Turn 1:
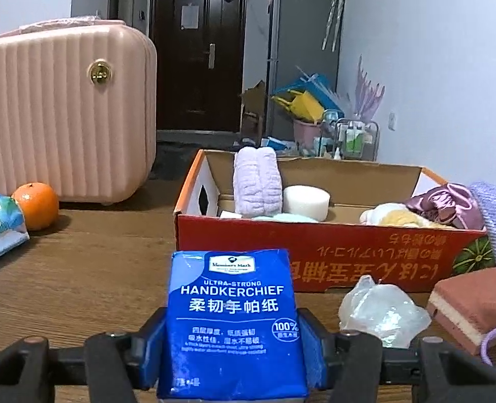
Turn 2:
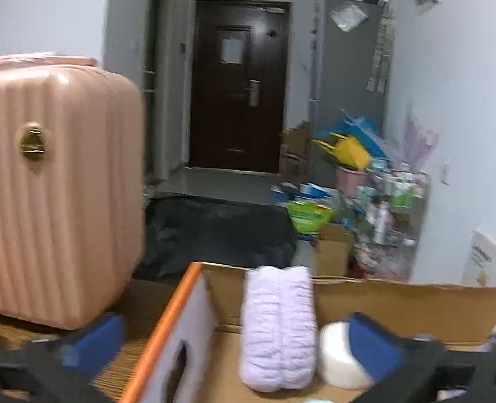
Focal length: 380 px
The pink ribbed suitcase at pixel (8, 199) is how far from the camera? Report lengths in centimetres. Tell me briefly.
Around 26.2 centimeters.
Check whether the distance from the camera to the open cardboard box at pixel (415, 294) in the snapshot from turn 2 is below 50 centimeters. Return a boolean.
true
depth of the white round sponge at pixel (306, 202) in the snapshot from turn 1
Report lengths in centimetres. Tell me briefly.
Around 46.7 centimeters.
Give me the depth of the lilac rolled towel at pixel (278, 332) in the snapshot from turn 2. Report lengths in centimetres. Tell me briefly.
26.3 centimeters from the camera.
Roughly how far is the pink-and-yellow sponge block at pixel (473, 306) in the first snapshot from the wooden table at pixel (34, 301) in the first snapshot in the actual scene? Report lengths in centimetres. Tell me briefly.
Estimated: 36.7 centimeters.
